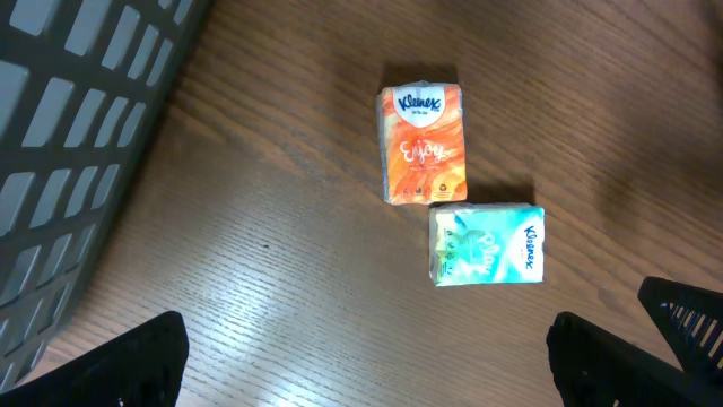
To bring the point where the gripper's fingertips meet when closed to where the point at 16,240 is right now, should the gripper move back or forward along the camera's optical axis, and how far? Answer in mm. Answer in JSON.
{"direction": "forward", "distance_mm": 53}

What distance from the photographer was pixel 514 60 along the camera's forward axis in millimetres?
259

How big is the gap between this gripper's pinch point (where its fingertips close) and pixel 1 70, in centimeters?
12.6

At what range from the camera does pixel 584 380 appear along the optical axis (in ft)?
0.265

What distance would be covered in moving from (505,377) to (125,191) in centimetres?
30.8

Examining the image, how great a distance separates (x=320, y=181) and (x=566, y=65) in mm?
196

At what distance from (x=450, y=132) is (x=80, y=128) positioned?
19.3 cm

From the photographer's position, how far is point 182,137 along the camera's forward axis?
0.806 ft

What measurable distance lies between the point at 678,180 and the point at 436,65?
208 millimetres

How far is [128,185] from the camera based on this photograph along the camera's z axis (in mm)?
245

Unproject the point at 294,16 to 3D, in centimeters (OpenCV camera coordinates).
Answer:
(-4.7, -12.6, 24.4)

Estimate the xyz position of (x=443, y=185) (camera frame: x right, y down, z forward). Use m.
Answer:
(0.050, -0.012, 0.234)

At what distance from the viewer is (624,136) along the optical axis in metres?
0.272

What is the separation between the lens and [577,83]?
26.5cm

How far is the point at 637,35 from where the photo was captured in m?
0.265

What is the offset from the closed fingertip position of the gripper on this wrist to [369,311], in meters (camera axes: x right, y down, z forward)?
(0.005, 0.044, 0.173)

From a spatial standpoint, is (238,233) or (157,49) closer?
(157,49)

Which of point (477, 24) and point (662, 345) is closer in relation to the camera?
point (477, 24)

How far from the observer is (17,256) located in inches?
6.08

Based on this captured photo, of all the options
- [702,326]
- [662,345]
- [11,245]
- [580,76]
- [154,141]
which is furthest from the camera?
[662,345]

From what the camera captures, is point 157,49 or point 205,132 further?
point 205,132

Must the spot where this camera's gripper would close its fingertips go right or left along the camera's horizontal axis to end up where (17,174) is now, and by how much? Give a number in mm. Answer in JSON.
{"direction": "left", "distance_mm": 125}

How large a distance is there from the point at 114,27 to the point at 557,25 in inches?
10.63

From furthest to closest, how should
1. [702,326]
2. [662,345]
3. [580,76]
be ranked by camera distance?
[662,345]
[580,76]
[702,326]

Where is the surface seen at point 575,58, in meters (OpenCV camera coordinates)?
(0.153, -0.106, 0.263)

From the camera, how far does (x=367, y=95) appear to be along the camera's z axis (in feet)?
0.830
